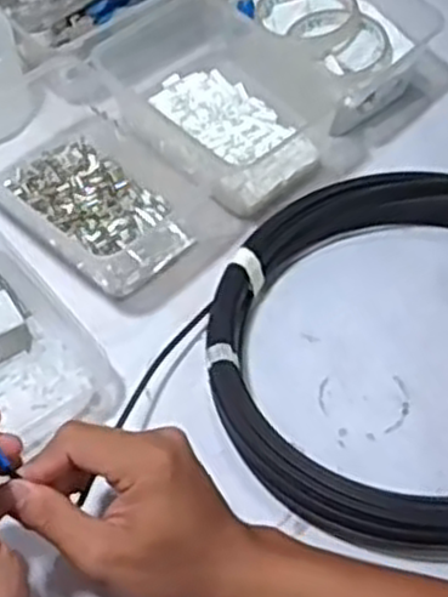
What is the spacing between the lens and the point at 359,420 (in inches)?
22.21

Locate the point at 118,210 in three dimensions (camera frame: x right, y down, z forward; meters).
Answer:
(-0.078, -0.065, 0.669)

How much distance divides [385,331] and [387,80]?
21.0 centimetres

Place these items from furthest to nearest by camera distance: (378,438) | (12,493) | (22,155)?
(22,155) > (378,438) > (12,493)

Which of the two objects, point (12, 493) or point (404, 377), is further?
point (404, 377)

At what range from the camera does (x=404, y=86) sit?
73.2 cm

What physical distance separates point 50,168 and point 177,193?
9.9 cm

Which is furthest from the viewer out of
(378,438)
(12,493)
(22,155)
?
(22,155)

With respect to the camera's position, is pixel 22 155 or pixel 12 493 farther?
pixel 22 155

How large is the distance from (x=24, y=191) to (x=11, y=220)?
26mm

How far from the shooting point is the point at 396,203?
0.63 metres

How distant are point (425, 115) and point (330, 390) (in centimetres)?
27.2

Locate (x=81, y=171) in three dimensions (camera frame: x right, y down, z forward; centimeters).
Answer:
(-10.7, -9.5, 68.4)

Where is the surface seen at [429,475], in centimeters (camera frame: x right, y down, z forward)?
(12.9, 11.1, 53.6)

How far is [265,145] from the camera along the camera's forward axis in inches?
27.09

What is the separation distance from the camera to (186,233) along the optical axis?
2.200 feet

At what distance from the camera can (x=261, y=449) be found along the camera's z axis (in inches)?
20.73

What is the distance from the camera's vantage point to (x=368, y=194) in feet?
2.07

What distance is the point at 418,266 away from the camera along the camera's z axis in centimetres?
63.6

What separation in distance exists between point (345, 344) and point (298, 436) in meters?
0.08

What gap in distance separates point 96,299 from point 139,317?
3.5cm

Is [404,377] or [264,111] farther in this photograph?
[264,111]

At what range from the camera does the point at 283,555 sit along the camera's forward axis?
44.5 cm
